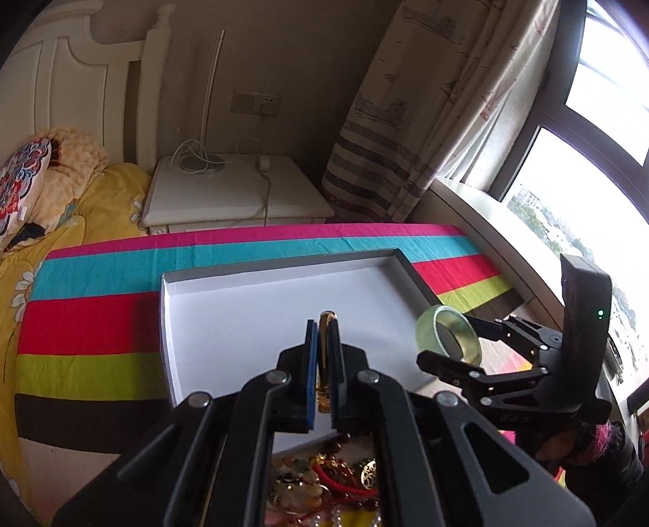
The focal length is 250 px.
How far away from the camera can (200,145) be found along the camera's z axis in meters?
0.706

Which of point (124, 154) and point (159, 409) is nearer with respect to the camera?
point (159, 409)

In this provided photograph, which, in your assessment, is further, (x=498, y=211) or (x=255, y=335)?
(x=498, y=211)

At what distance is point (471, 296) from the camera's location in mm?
374

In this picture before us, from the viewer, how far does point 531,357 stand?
157 millimetres

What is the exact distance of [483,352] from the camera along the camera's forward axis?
0.288m

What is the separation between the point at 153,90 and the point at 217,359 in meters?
0.822

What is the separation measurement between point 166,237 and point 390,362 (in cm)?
29.9

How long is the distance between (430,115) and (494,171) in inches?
15.71

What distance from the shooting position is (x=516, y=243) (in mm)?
482

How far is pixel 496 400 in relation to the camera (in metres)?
0.108

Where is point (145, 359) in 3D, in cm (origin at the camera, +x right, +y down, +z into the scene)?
(-15.3, 8.2, 16.5)

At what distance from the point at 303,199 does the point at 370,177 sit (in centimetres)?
22.4

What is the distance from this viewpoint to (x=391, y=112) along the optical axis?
0.643 meters

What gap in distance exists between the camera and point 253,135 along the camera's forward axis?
836 millimetres

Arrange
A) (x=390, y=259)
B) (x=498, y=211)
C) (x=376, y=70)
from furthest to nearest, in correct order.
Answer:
(x=498, y=211) → (x=376, y=70) → (x=390, y=259)

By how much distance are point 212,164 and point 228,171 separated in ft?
0.211

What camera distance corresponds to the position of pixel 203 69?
0.568m

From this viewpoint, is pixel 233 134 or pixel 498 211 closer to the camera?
pixel 498 211

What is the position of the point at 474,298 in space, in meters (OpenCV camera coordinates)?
(0.255, 0.058, 0.374)

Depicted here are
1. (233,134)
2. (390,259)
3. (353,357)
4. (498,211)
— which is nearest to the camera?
(353,357)

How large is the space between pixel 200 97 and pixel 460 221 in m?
0.879

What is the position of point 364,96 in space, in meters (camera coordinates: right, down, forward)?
(0.126, -0.516, 0.652)
